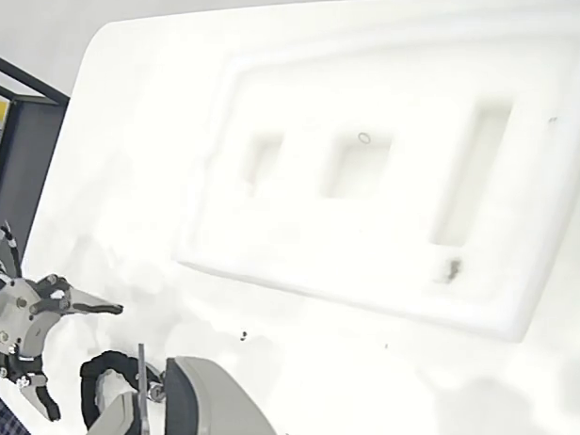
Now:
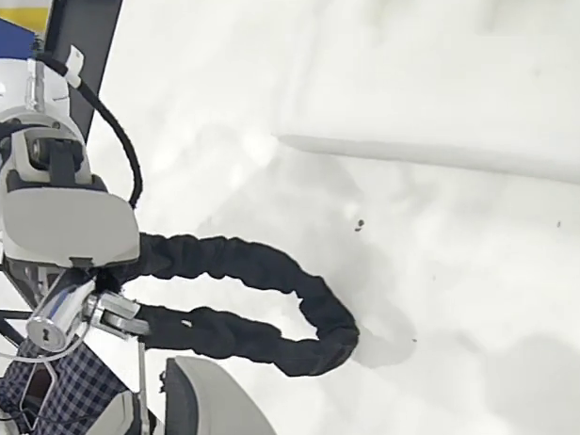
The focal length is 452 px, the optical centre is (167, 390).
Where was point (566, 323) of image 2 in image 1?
[396, 424]
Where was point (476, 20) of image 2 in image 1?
[321, 185]
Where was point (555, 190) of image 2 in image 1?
[383, 318]
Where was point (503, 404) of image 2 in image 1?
out of view
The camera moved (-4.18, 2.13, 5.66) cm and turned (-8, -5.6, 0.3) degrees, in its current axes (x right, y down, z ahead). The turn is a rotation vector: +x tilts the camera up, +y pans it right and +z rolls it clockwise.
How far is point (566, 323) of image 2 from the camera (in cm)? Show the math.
In image 1: (396, 424)
Lens distortion: too large to triangulate
Depth ≈ 27.1 cm
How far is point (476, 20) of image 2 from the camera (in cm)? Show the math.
In image 1: (321, 185)
Lens distortion: too large to triangulate
Depth ≈ 27.0 cm
